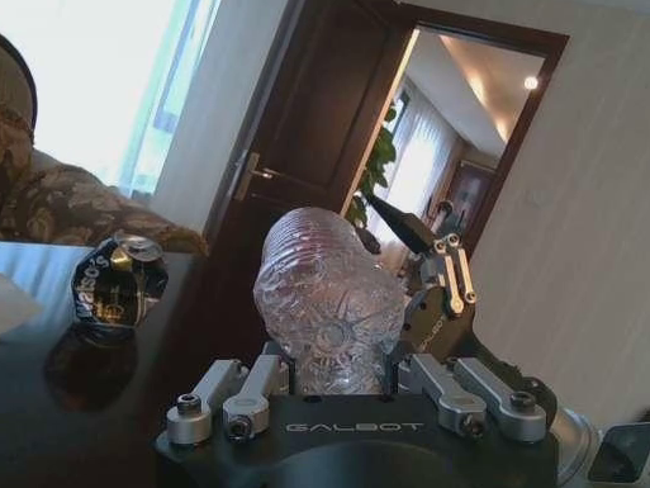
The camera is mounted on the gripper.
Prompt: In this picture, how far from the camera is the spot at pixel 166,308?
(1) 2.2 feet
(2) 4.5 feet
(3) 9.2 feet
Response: 1

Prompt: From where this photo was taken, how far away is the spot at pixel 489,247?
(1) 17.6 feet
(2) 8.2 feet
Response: 2

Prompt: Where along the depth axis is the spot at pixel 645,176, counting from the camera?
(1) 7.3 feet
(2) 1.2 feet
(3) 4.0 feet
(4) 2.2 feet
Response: 1

